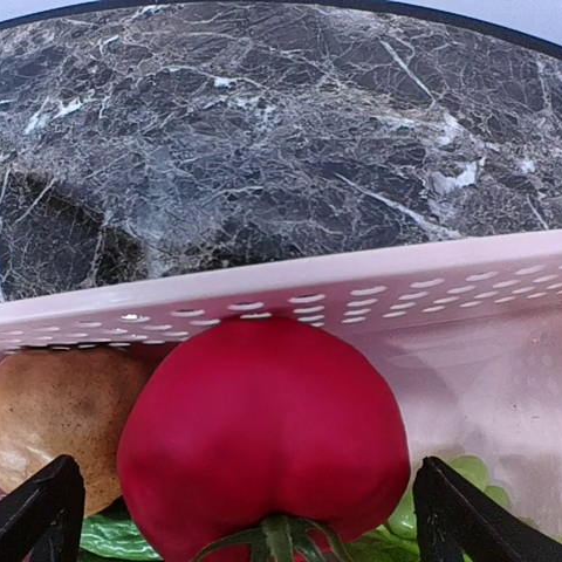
Work out how far left or right the basket near (499, 338) is from the claw. No need to be exact.
Should be 10 centimeters to the right.
Teleop check — nudging the hand 9 centimeters forward, would it still be short of the basket near (499, 338)? Answer yes or no.
no
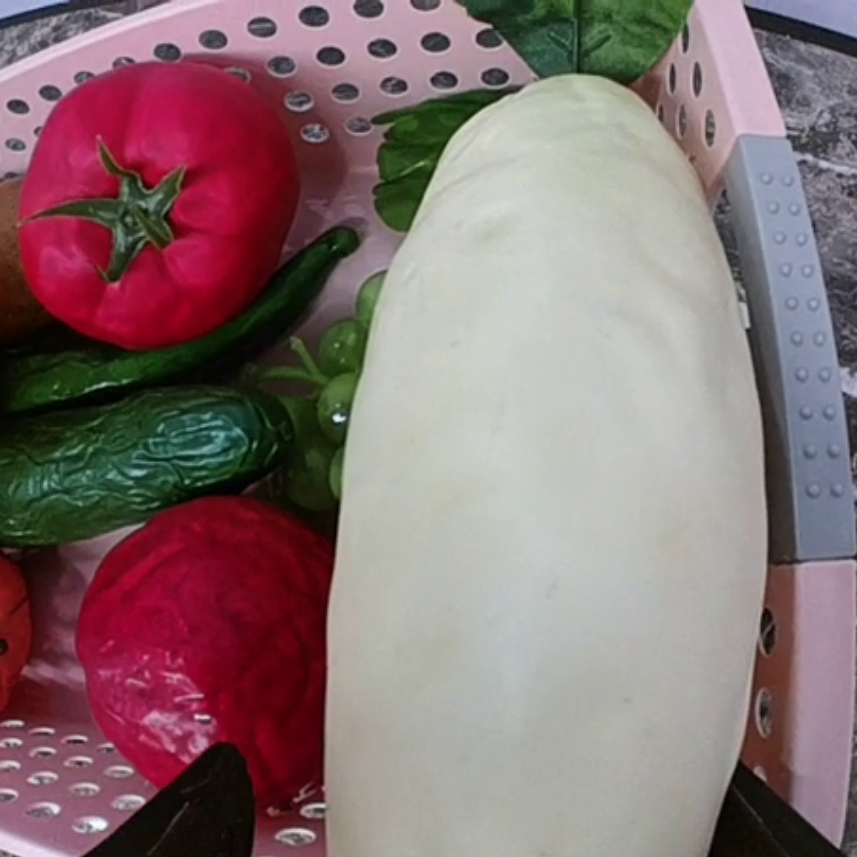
Work out how far left or right the cucumber near (57, 477) is from the claw. No need to be exact.
Should be 11 centimeters to the left.
Teleop check — nudging the hand 10 centimeters forward, would it still be short of the red tomato near (163, 178)? Answer yes or no.
no
